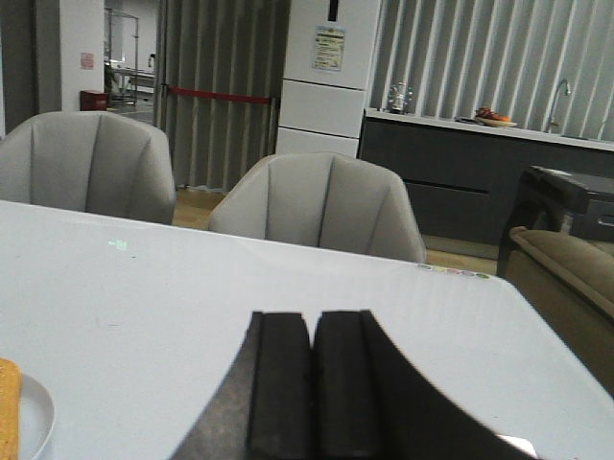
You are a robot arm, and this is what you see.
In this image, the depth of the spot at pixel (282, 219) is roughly 108.8 centimetres.
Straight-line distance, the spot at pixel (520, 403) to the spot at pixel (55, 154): 114.6 centimetres.
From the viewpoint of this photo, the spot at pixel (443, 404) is 8.2 centimetres away.
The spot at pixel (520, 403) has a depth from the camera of 53.9 centimetres.
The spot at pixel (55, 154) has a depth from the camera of 119.1 centimetres.
